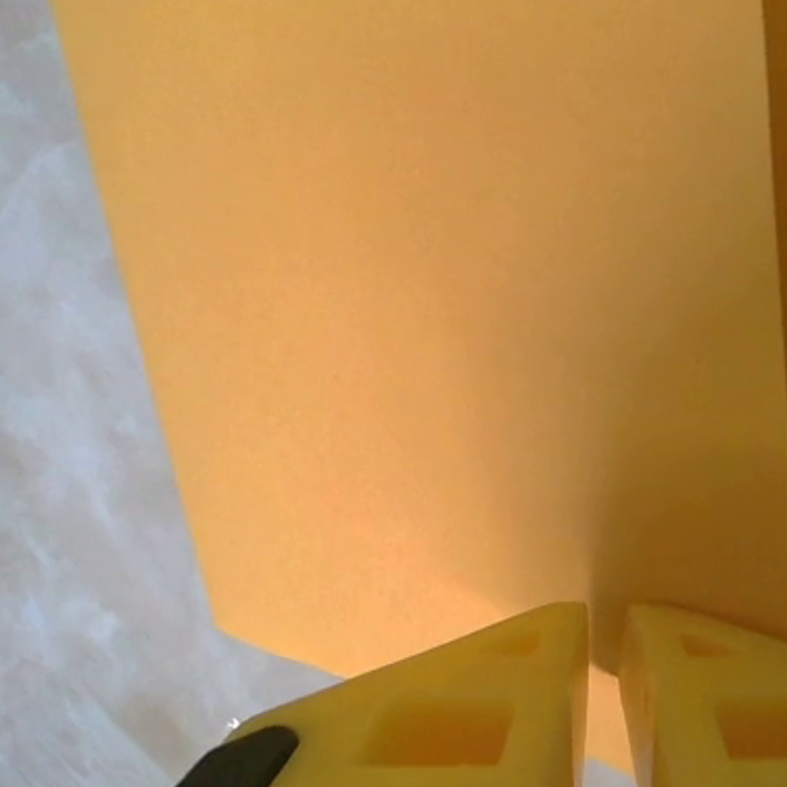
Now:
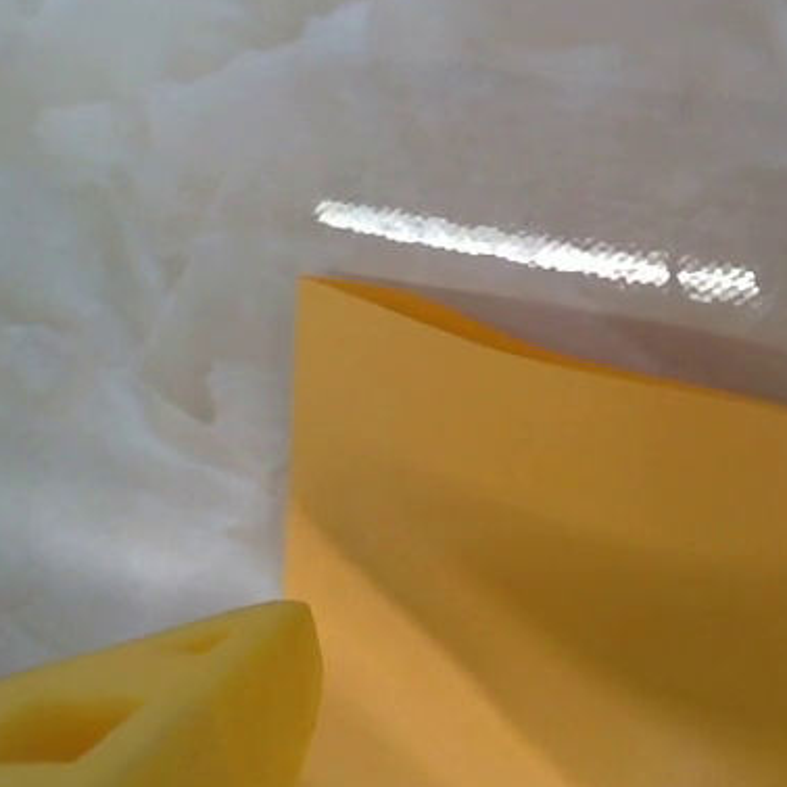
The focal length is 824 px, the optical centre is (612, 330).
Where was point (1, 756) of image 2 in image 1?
on the gripper
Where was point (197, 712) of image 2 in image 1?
on the gripper
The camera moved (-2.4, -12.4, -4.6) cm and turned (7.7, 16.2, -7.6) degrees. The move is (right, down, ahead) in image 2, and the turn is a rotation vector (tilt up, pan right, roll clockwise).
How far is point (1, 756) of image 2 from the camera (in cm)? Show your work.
Match in image 1: it moves with the camera, so can't triangulate
Depth by eye ≈ 6.6 cm
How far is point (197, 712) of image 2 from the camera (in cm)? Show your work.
Match in image 1: it moves with the camera, so can't triangulate
Depth by eye ≈ 6.8 cm
